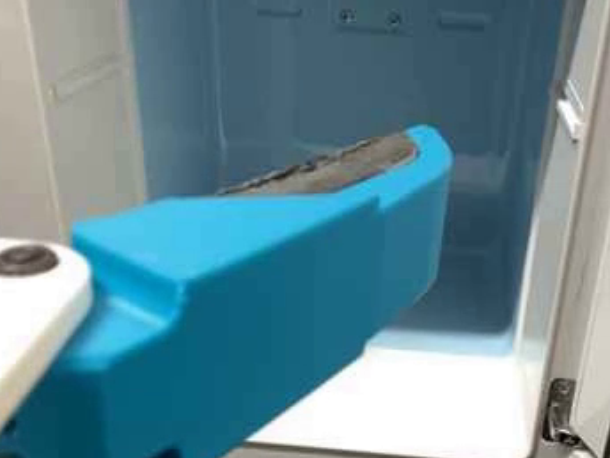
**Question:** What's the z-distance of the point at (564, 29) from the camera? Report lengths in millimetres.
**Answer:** 325 millimetres.

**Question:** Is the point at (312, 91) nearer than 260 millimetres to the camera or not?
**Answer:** No.

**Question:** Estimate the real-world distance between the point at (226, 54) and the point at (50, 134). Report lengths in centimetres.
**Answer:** 19.7 centimetres.

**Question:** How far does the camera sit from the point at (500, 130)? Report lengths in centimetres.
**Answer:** 49.1 centimetres.

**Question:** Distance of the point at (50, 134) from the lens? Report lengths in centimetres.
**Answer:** 32.0 centimetres.

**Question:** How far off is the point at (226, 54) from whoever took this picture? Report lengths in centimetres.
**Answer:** 49.6 centimetres.

